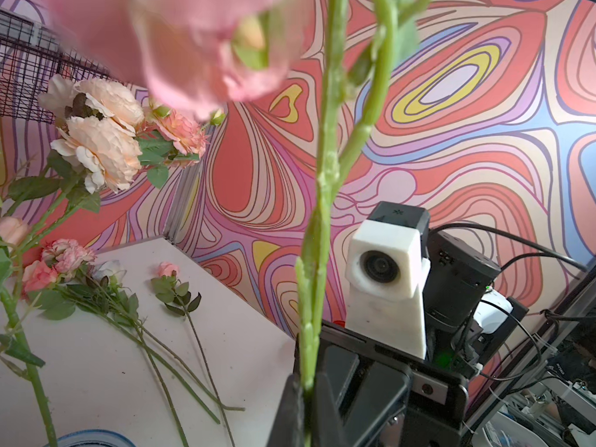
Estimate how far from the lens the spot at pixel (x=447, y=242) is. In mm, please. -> 222 mm
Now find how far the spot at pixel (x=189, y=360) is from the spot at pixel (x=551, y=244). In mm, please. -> 818 mm
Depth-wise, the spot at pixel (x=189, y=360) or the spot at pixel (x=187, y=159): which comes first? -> the spot at pixel (x=187, y=159)
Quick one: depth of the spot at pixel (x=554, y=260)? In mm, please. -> 632 mm
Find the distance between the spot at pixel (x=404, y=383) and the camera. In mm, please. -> 152 mm
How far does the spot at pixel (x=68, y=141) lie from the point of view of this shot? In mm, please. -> 305 mm
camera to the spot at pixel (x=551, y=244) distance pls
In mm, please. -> 629 mm
